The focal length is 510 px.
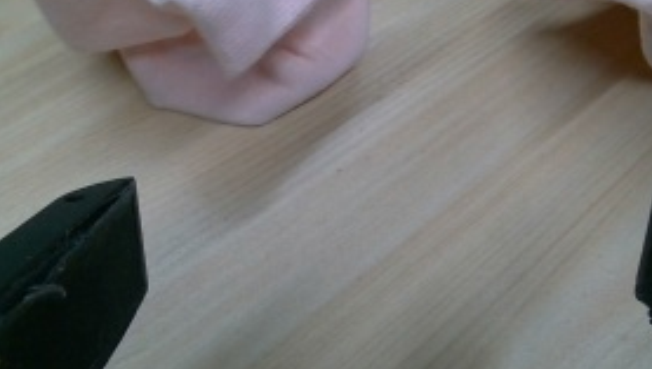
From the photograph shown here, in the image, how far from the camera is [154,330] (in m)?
0.122

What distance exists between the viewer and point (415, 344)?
125 millimetres

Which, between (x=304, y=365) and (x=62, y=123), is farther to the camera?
(x=62, y=123)

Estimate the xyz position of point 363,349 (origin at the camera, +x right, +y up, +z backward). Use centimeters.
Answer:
(0.9, -3.9, -12.3)

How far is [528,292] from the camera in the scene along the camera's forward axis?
0.133 metres

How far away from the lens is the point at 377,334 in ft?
0.411

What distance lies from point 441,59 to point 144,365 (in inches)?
4.93

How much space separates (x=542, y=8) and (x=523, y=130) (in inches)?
2.29

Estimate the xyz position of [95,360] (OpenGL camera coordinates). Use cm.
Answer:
(-3.4, -2.6, -7.6)

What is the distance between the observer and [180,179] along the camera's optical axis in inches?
5.56

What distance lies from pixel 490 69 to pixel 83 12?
0.122m

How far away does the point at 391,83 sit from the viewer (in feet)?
0.532

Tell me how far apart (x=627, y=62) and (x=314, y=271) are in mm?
134

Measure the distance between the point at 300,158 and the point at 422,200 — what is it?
1.45 inches

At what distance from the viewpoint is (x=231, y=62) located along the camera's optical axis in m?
0.113

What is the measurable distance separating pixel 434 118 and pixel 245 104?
5.7cm

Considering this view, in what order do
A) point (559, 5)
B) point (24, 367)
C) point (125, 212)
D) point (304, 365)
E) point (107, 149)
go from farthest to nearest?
point (559, 5) → point (107, 149) → point (304, 365) → point (125, 212) → point (24, 367)

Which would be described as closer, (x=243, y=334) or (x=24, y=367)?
(x=24, y=367)

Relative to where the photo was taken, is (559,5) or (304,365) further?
(559,5)

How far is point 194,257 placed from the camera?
13.1 cm

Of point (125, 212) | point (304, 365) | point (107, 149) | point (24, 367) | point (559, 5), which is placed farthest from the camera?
point (559, 5)

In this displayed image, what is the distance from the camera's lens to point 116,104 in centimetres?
15.1

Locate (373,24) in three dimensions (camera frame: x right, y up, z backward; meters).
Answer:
(0.016, 0.055, -0.174)
